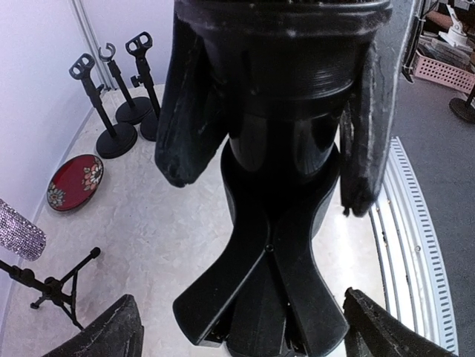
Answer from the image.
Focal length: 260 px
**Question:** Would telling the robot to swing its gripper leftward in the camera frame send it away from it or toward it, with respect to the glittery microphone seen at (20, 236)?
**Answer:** toward it

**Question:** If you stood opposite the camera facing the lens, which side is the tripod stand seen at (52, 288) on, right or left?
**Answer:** right

